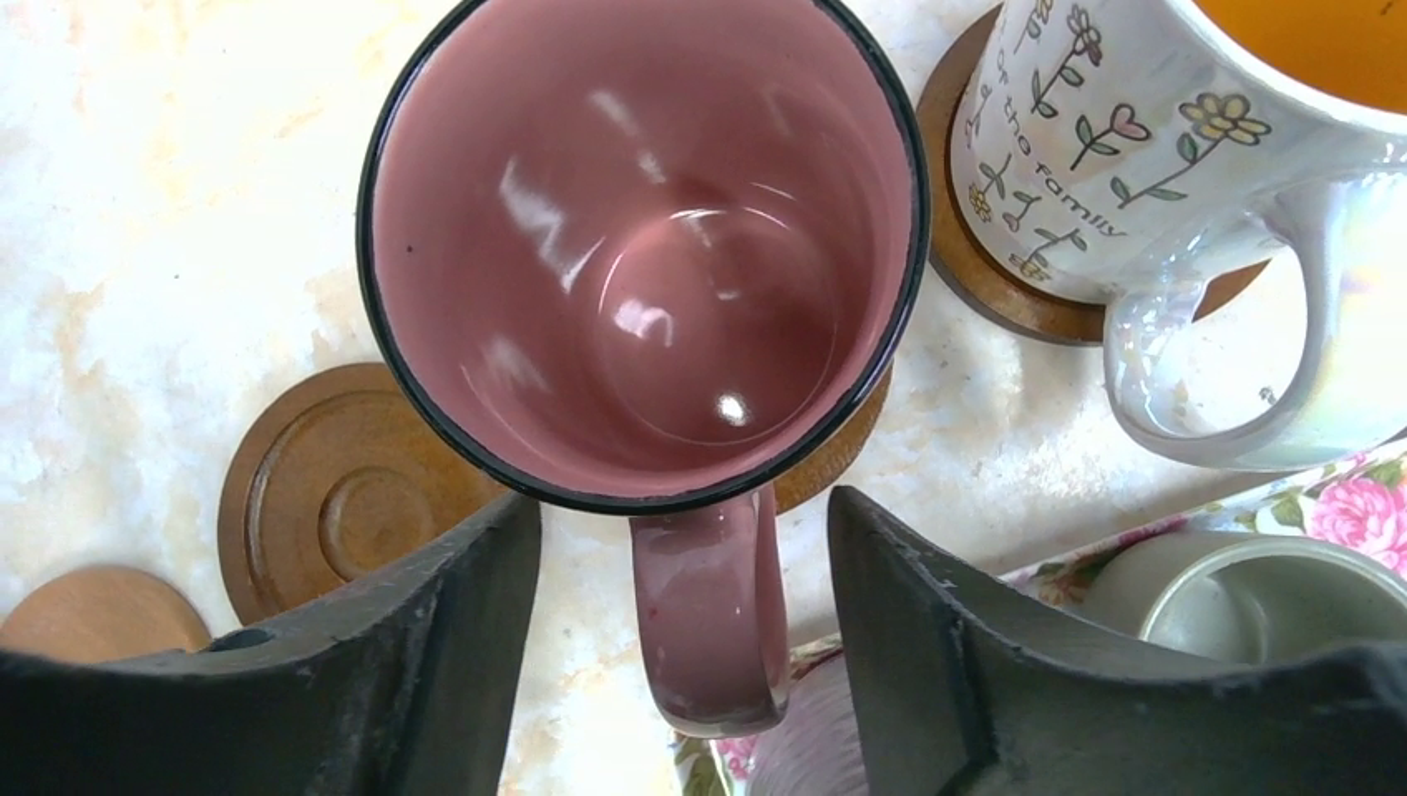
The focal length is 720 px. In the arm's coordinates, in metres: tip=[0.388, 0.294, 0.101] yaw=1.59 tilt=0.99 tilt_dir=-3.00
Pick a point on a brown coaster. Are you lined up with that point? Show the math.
Brown coaster: at (1052, 319)
Spot straight below the gripper: (684, 501)
Gap right in the image ~ 0.094 m
Gap up in the image ~ 0.051 m
Image right, in the arm's axes = (cos(yaw), sin(yaw)) = (cos(1.59), sin(1.59)) = (-0.019, 1.000)
Image up, in the arm's axes = (-sin(yaw), cos(yaw)) = (-1.000, -0.019)
Move = gap right * image right + gap up * image up = 0.094 * (-0.019, 1.000) + 0.051 * (-1.000, -0.019) = (-0.053, 0.093) m
New position = tip + move = (0.388, 0.294) + (-0.053, 0.093) = (0.335, 0.387) m
Distance to move = sqrt((-0.053)**2 + 0.093**2) = 0.107 m
Lined up (within 0.02 m)? 0.107 >= 0.02, so no
